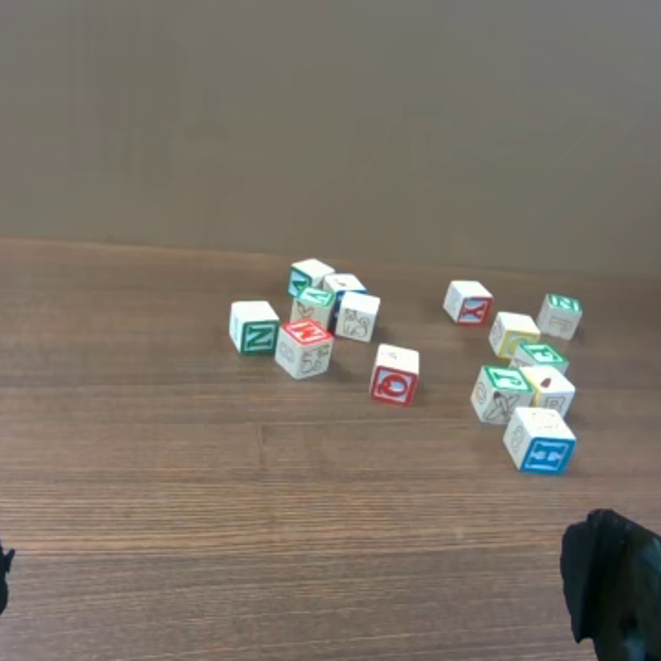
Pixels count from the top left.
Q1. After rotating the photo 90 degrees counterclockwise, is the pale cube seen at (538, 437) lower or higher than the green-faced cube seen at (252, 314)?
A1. Higher.

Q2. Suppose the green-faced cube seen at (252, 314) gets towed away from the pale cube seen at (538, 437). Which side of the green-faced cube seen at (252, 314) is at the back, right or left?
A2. Right.

